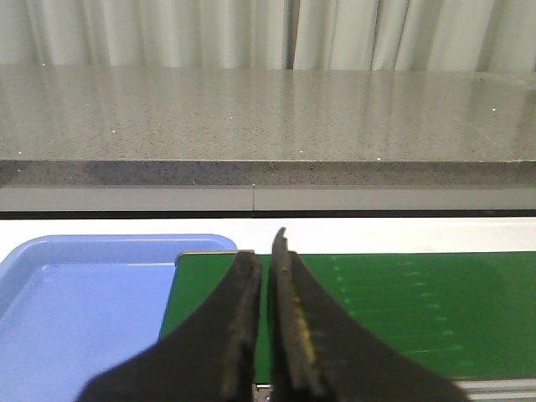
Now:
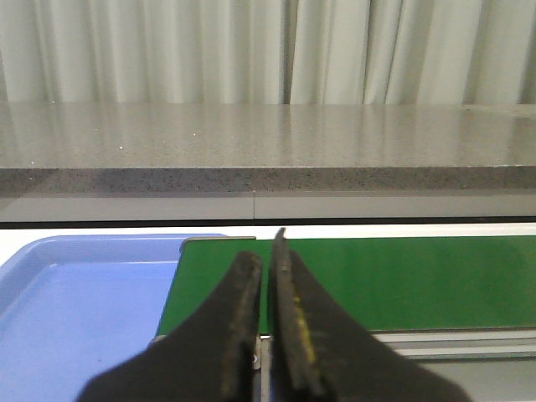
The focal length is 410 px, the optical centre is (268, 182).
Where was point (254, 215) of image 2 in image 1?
[253, 207]
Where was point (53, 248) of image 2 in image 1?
[45, 249]
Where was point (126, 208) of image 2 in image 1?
[120, 200]
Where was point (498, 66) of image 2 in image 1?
[517, 31]
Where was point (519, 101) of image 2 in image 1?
[534, 68]
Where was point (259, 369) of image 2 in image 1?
out of view
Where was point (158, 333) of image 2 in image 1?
hidden
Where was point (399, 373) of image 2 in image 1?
on the gripper
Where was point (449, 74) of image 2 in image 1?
[464, 38]
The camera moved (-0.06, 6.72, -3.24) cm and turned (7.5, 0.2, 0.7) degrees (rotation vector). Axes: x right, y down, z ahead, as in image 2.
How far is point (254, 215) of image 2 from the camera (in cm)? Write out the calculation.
Match in image 1: (253, 207)
Lens distortion: small
Without the rotation = (253, 207) rotated by (-7.5, -0.2, -0.7) degrees = (252, 262)
Shift in y = 262 - 215 = 47 px
Pixels from centre = 262 - 182 = 80 px
Depth = (focal length · move down - pixels from centre · move ahead) / shift = (410 · 6.72 - 80 · (-3.24)) / 47 = (2755.2 - (-259.2)) / 47 = 3014.4 / 47 = 64.1 cm
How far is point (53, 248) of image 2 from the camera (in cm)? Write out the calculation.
Match in image 1: (45, 249)
Lens distortion: small
Without the rotation = (45, 249) rotated by (-7.5, -0.2, -0.7) degrees = (37, 309)
Shift in y = 309 - 248 = 61 px
Pixels from centre = 309 - 182 = 127 px
Depth = (focal length · move down - pixels from centre · move ahead) / shift = (410 · 6.72 - 127 · (-3.24)) / 61 = (2755.2 - (-411.48)) / 61 = 3166.68 / 61 = 51.9 cm
